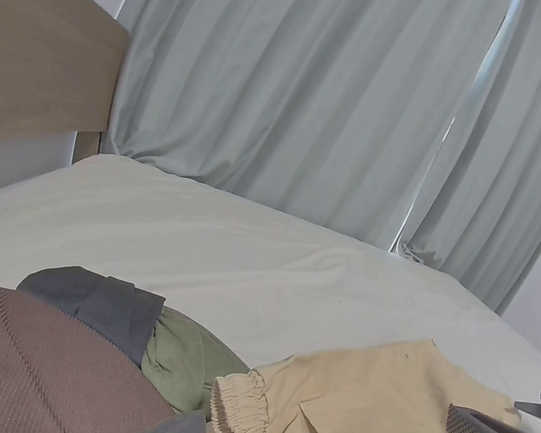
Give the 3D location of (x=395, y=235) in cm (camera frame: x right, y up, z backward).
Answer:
(66.7, -8.0, -129.3)

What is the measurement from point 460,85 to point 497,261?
1.204 m

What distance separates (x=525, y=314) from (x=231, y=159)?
2265 millimetres

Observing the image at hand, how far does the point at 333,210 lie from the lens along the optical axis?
1227 millimetres

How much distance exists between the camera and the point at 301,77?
1070 millimetres

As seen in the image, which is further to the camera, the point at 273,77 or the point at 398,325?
the point at 273,77

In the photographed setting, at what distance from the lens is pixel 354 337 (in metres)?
0.377

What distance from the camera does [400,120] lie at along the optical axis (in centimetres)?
110.6

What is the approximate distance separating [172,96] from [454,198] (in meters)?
1.424

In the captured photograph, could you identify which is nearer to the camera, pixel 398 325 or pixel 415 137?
pixel 398 325

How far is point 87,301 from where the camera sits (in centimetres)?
20.1

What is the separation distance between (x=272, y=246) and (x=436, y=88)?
3.666 ft

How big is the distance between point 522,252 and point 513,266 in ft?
0.413

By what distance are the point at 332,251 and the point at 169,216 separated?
0.515 metres

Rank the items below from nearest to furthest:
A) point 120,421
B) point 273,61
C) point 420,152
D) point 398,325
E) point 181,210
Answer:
point 120,421 < point 398,325 < point 181,210 < point 273,61 < point 420,152

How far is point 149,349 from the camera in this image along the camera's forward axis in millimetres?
192

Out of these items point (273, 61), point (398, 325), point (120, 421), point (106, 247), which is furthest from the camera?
point (273, 61)

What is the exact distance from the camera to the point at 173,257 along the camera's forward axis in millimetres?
428

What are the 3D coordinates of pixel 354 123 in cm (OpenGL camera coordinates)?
(34.9, 42.0, -110.3)

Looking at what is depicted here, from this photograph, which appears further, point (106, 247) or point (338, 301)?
point (338, 301)

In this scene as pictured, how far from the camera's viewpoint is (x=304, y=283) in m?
0.513

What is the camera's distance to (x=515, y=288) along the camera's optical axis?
4.674 ft

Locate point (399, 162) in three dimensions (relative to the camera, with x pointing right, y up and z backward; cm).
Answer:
(60.7, 28.4, -117.2)
